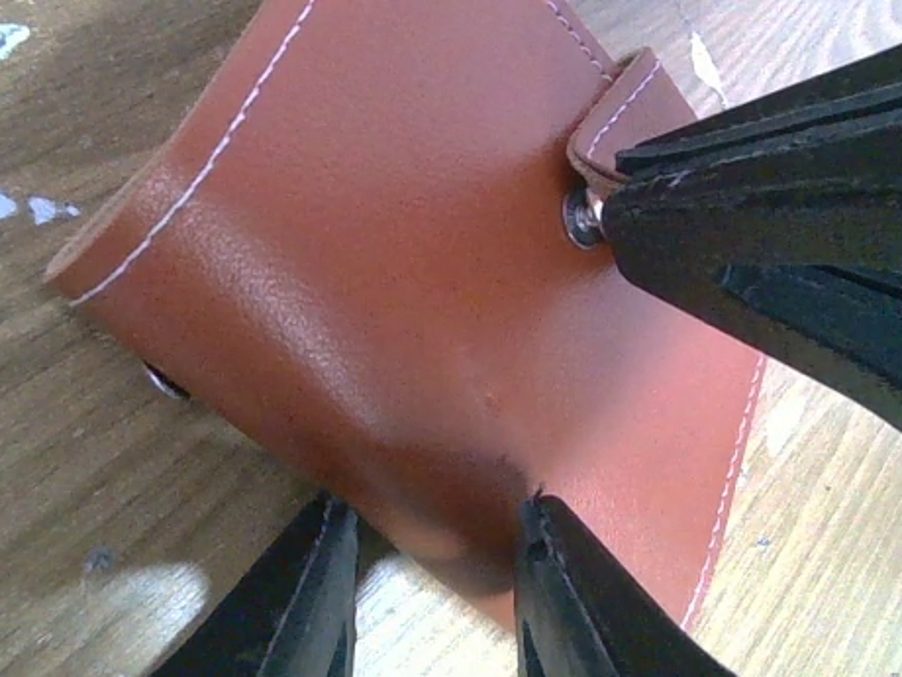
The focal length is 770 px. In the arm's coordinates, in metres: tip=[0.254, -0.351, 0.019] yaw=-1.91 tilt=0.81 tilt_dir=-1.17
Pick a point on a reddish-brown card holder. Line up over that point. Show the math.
Reddish-brown card holder: pixel (393, 185)
Going straight down, the gripper lands at: (432, 547)
Gap right in the picture ≈ -0.010 m
Gap up in the picture ≈ 0.043 m
Picture right, in the arm's axes = (cos(yaw), sin(yaw)) = (cos(-1.91), sin(-1.91)) = (-0.333, -0.943)
Picture up, in the arm's axes = (-sin(yaw), cos(yaw)) = (0.943, -0.333)
Move = gap right × picture right + gap up × picture up = -0.010 × (-0.333, -0.943) + 0.043 × (0.943, -0.333) = (0.044, -0.005) m
Target = tip + move = (0.254, -0.351) + (0.044, -0.005) = (0.298, -0.356) m
Distance to move = √(0.044² + (-0.005)²) = 0.044 m
Lined up to begin with (within 0.02 m)? 0.044 ≥ 0.02, so no
